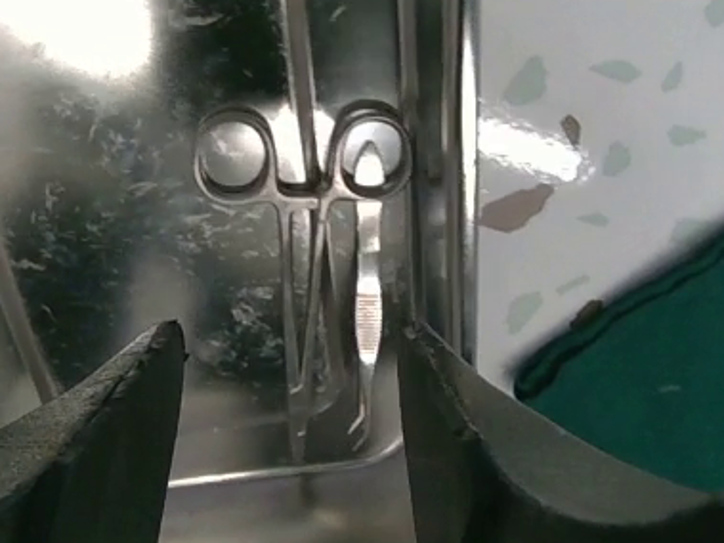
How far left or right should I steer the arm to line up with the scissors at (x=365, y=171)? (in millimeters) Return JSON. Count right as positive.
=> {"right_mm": 17}
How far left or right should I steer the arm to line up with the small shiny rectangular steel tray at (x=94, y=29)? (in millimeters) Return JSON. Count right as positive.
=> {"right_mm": -47}
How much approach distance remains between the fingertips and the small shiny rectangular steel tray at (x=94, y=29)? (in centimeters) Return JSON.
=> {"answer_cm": 6.7}
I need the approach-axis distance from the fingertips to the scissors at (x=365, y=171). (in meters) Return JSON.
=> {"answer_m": 0.060}
